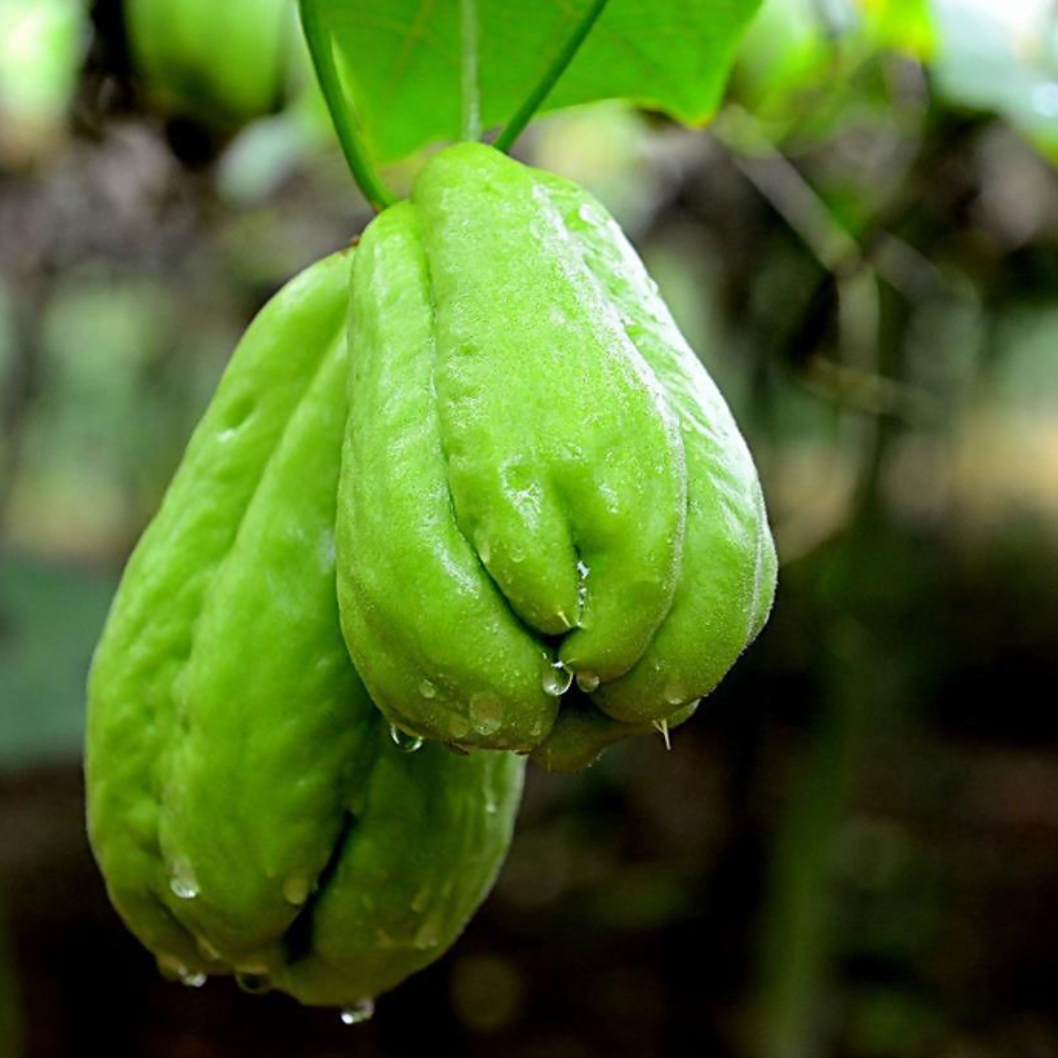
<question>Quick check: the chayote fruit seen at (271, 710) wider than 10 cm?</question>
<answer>no</answer>
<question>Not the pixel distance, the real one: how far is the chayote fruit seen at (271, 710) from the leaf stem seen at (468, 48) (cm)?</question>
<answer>13.7</answer>
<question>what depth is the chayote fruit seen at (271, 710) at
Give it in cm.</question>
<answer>41.6</answer>
